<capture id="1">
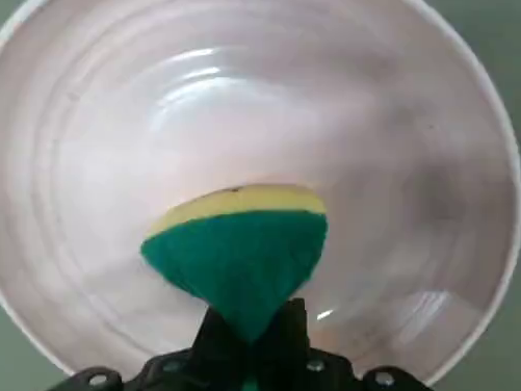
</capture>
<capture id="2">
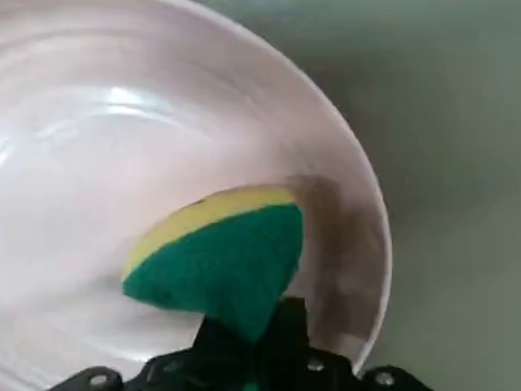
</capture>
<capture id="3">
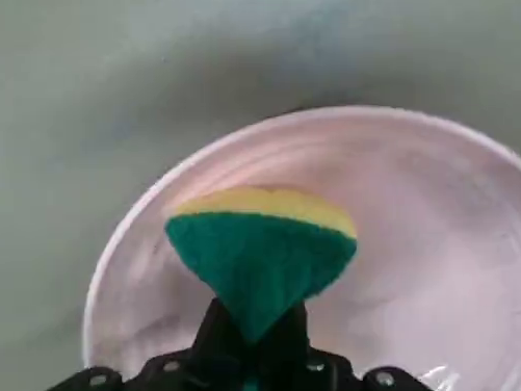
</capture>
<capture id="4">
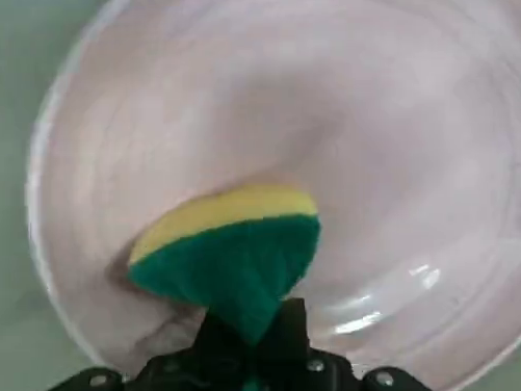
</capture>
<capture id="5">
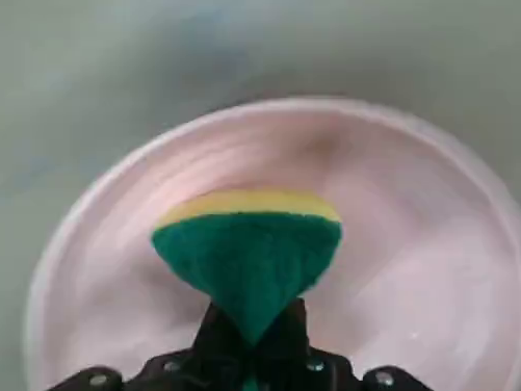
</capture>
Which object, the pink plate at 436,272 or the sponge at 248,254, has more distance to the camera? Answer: The pink plate.
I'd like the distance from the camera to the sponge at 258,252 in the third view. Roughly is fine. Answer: 5 inches.
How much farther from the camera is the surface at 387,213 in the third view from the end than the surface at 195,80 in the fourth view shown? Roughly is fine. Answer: 1 inch.
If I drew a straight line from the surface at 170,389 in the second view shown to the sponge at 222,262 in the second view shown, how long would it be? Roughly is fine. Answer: 2 inches.
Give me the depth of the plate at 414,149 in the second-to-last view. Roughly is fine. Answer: 6 inches.
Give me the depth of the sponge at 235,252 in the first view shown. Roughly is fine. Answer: 5 inches.
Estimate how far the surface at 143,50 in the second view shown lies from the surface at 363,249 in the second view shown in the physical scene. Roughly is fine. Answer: 4 inches.
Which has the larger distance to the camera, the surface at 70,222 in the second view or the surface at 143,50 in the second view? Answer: The surface at 70,222 in the second view.
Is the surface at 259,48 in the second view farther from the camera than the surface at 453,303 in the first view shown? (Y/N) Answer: N.
